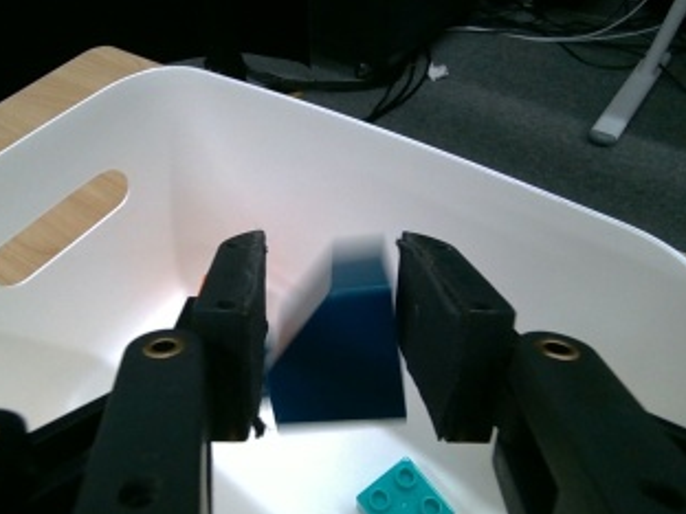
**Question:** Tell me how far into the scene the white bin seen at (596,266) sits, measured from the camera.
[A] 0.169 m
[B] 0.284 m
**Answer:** [A]

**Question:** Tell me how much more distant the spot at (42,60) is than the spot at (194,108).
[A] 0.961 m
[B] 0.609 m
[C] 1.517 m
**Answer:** [B]

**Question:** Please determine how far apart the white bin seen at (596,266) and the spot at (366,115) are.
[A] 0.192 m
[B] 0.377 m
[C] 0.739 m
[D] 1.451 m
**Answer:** [D]

